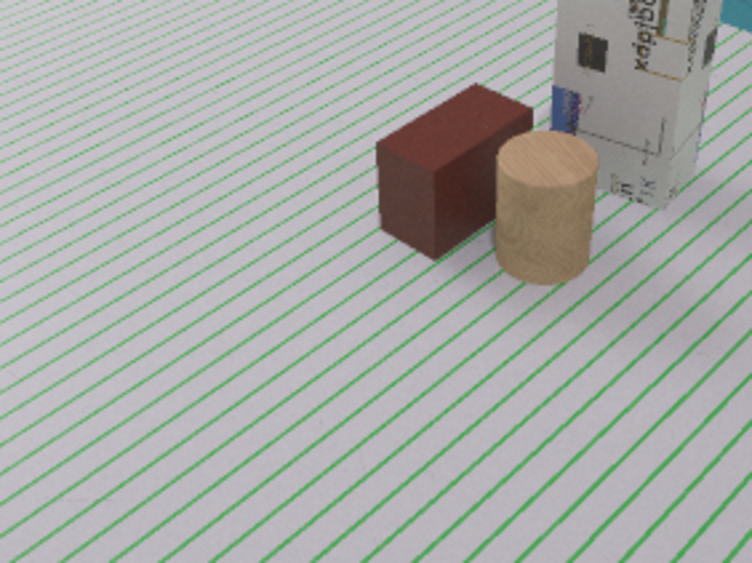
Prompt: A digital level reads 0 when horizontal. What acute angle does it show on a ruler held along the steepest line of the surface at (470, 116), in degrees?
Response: 0°

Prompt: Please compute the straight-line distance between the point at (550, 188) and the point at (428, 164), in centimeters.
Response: 6 cm

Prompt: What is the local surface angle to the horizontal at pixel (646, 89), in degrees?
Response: 90°

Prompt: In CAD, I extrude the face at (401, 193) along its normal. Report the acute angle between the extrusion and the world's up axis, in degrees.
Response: 90°

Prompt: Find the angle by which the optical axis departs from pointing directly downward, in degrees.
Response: 49°

